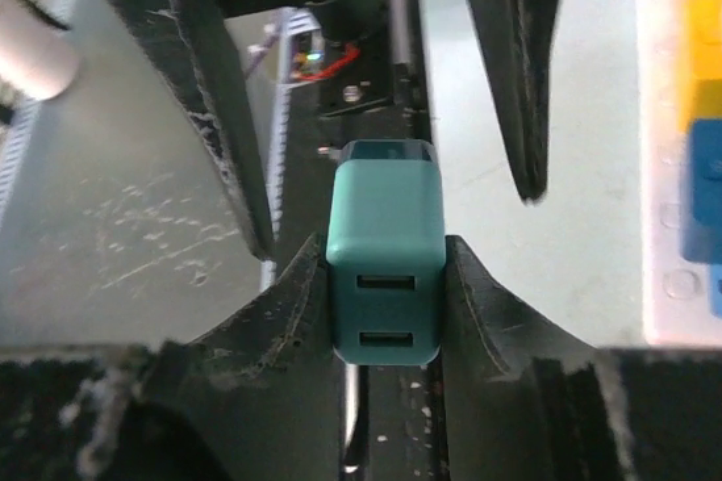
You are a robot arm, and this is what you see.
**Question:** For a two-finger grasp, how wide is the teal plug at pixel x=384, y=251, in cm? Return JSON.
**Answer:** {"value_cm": 2.5}

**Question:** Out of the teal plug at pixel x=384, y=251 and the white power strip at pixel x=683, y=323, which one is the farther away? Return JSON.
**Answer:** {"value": "white power strip"}

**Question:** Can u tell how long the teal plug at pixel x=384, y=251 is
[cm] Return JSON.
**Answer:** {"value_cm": 5.3}

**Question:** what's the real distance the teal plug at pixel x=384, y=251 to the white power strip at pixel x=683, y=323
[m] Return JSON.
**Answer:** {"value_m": 0.252}

